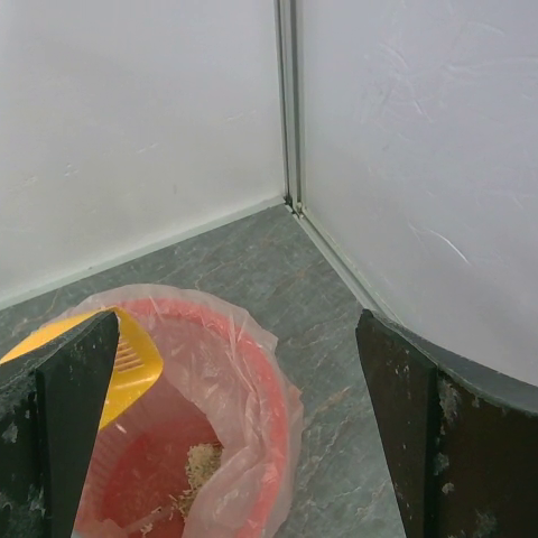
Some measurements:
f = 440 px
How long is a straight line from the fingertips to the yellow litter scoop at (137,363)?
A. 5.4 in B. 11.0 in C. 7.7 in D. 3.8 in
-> C
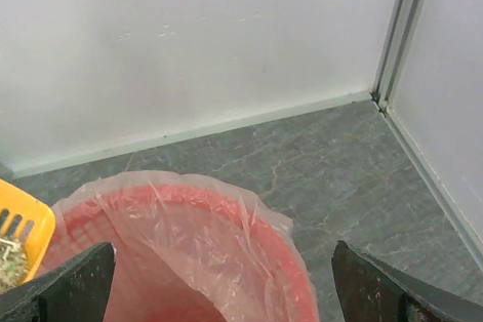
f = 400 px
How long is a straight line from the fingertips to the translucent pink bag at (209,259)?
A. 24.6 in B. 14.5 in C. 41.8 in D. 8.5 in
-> D
